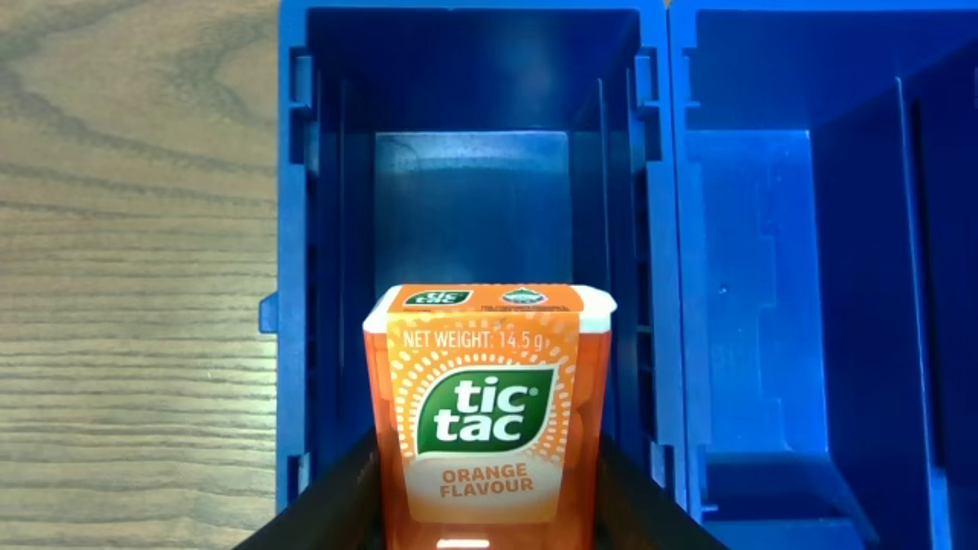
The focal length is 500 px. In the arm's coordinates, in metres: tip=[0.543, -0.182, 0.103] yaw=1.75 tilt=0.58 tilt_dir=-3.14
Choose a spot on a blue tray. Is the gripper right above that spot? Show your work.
Blue tray: pixel (827, 106)
Going straight down, the gripper lands at: (479, 459)
Gap right in the picture: about 0.132 m
Gap up in the picture: about 0.109 m
Picture right, in the arm's axes = (cos(yaw), sin(yaw)) = (cos(1.75), sin(1.75)) = (-0.178, 0.984)
Picture up, in the arm's axes = (-sin(yaw), cos(yaw)) = (-0.984, -0.178)
Move = gap right * picture right + gap up * picture up = 0.132 * (-0.178, 0.984) + 0.109 * (-0.984, -0.178) = (-0.131, 0.110) m
Target = tip + move = (0.543, -0.182) + (-0.131, 0.110) = (0.412, -0.072) m
Length of the move = sqrt((-0.131)^2 + 0.110^2) = 0.171 m
Lined up (within 0.02 m)? 0.171 >= 0.02, so no
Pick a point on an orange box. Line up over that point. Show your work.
Orange box: pixel (486, 352)
Going straight down, the gripper lands at: (479, 459)
Gap right in the picture: about 0.000 m
Gap up in the picture: about 0.021 m
Picture right, in the arm's axes = (cos(yaw), sin(yaw)) = (cos(1.75), sin(1.75)) = (-0.178, 0.984)
Picture up, in the arm's axes = (-sin(yaw), cos(yaw)) = (-0.984, -0.178)
Move = gap right * picture right + gap up * picture up = 0.000 * (-0.178, 0.984) + 0.021 * (-0.984, -0.178) = (-0.021, -0.004) m
Target = tip + move = (0.543, -0.182) + (-0.021, -0.004) = (0.522, -0.186) m
Length of the move = sqrt((-0.021)^2 + (-0.004)^2) = 0.021 m
Lined up already (within 0.02 m)? 0.021 >= 0.02, so no
